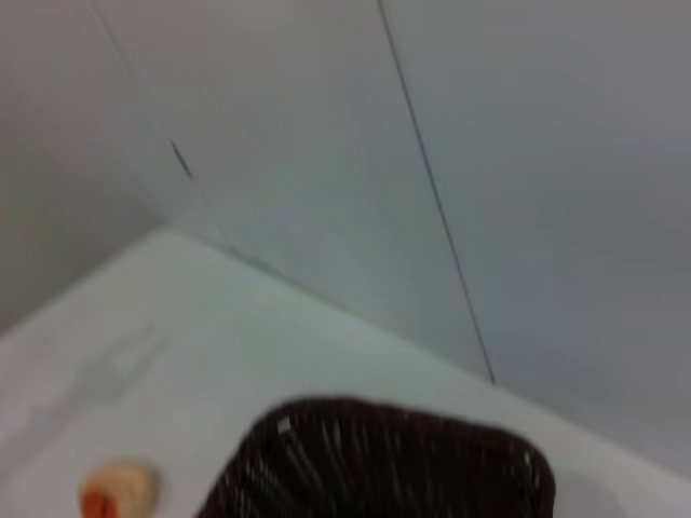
In this photo, of the spot at pixel 566,411 and the spot at pixel 328,385, the one closer to the camera is the spot at pixel 566,411.
In the real scene, the spot at pixel 666,249 and the spot at pixel 561,17 are separated by 0.12 meters, point to point.
The distance separating the spot at pixel 58,271 and the spot at pixel 566,411 is roughly 0.79 meters.
Out of the spot at pixel 430,325 and the spot at pixel 666,249, the one further from the camera is the spot at pixel 430,325.
